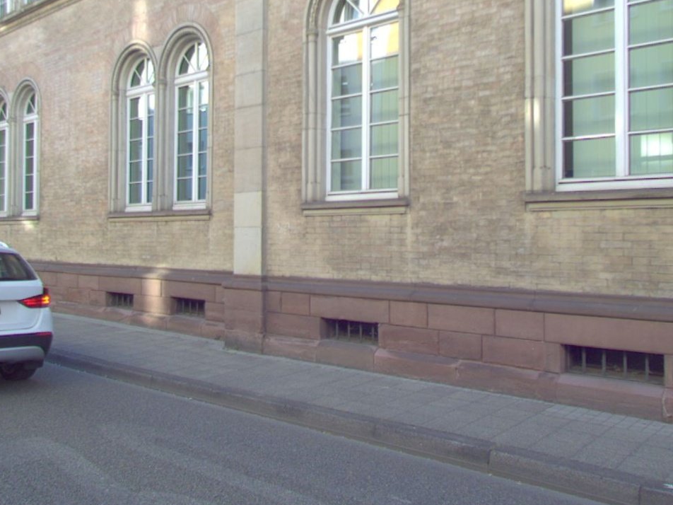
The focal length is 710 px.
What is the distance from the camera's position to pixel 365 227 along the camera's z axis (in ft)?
25.5

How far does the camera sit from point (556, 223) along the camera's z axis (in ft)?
20.9

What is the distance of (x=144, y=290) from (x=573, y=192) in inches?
278

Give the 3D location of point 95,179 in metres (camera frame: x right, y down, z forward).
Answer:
(-4.22, -1.25, 12.10)

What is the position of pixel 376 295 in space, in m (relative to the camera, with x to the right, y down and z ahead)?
(0.41, 0.44, 7.55)

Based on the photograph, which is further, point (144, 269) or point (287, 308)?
point (144, 269)

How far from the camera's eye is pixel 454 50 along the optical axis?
7.01m

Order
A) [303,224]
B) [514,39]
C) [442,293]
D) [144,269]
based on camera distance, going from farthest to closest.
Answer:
[144,269] → [303,224] → [442,293] → [514,39]

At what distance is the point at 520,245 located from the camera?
21.7 ft

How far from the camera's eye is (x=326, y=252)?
8198 mm

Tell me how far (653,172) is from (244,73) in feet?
16.5

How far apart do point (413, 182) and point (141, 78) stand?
21.3 feet

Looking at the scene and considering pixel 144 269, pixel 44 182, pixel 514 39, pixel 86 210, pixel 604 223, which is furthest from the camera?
pixel 44 182

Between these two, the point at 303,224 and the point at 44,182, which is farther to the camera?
the point at 44,182

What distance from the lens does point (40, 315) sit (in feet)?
21.5

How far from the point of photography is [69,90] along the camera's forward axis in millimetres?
12705

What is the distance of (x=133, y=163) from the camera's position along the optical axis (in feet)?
38.6

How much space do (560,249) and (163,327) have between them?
6.32m

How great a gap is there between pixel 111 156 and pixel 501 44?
746 cm

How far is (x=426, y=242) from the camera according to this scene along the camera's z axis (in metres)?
7.30

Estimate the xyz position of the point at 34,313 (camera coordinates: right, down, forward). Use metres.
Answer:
(-2.80, 0.55, 6.45)

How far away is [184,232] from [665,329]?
6.83 m
